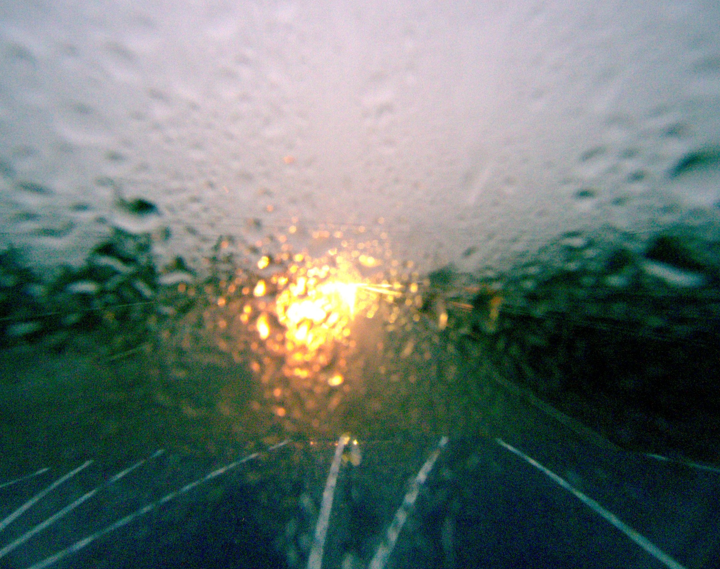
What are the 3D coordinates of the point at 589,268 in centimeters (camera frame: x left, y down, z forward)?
(-1996, -139, 2784)

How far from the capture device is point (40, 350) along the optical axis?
7.93 meters

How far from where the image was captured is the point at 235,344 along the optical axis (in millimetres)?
8171

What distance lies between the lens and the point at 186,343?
8.46m

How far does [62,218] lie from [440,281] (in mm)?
34828

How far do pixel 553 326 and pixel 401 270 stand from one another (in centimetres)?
444

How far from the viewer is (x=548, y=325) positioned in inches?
253

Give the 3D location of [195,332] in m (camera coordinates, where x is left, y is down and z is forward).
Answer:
(5.77, 1.69, 10.26)

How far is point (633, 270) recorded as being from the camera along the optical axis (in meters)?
25.4

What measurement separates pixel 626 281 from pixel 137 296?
111 feet

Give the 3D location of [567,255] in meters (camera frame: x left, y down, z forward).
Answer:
(-19.46, -2.69, 30.00)

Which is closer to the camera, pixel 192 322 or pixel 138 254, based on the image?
pixel 192 322

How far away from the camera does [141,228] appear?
18.1 m

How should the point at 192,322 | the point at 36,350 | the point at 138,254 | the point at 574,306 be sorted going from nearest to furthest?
the point at 574,306
the point at 36,350
the point at 192,322
the point at 138,254

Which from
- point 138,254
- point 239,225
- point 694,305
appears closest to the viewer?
point 138,254

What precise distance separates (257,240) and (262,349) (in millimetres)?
41151

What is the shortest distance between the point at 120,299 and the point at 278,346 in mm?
14529

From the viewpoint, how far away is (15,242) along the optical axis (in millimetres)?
74542

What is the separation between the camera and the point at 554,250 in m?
33.9

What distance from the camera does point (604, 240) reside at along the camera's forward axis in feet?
94.3

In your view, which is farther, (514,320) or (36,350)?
(36,350)

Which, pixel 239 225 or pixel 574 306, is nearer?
pixel 574 306

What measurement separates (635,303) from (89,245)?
31.9 meters
